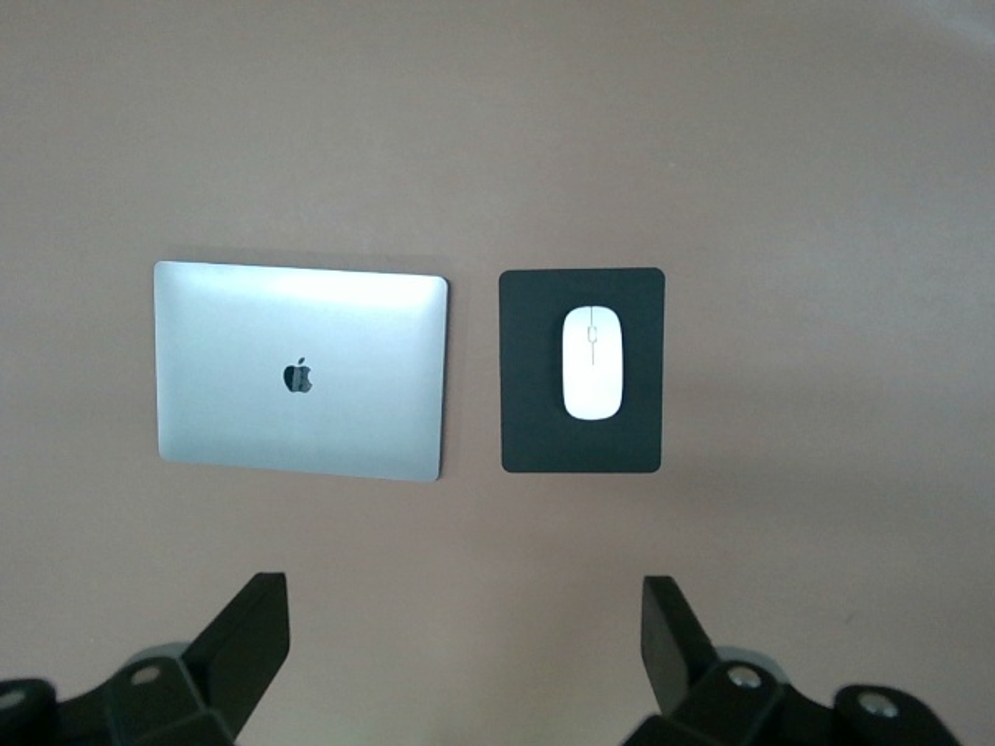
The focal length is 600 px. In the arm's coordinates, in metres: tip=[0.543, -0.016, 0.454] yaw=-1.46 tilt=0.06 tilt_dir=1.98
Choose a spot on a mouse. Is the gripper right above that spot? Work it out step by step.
Mouse: at (593, 327)
Spot straight below the gripper: (517, 393)
Gap right in the picture ~ 0.074 m
Gap up in the picture ~ 0.067 m
Picture right, in the arm's axes = (cos(yaw), sin(yaw)) = (cos(-1.46), sin(-1.46)) = (0.111, -0.994)
Picture up, in the arm's axes = (-sin(yaw), cos(yaw)) = (0.994, 0.111)
Move = gap right * picture right + gap up * picture up = 0.074 * (0.111, -0.994) + 0.067 * (0.994, 0.111) = (0.075, -0.066) m
New position = tip + move = (0.543, -0.016) + (0.075, -0.066) = (0.618, -0.082) m
Length of the move = sqrt(0.075**2 + (-0.066)**2) = 0.100 m
Lined up (within 0.02 m)? 0.100 >= 0.02, so no
